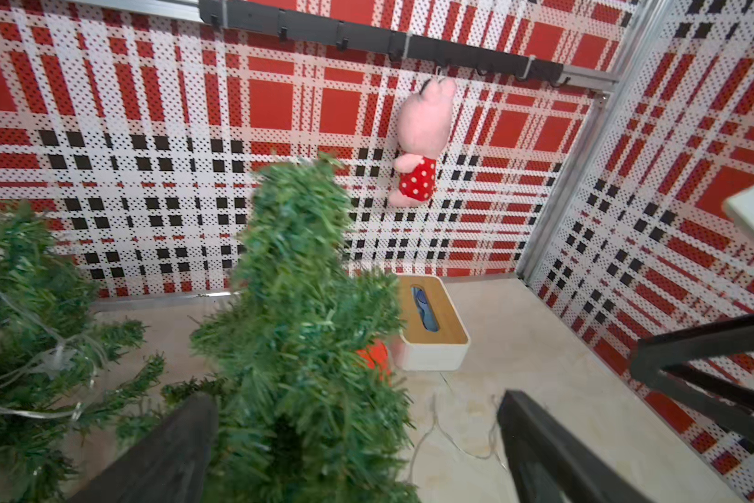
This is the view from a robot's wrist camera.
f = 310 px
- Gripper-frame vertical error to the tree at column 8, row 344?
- Down: 0.082 metres
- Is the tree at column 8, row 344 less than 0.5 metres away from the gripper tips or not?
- Yes
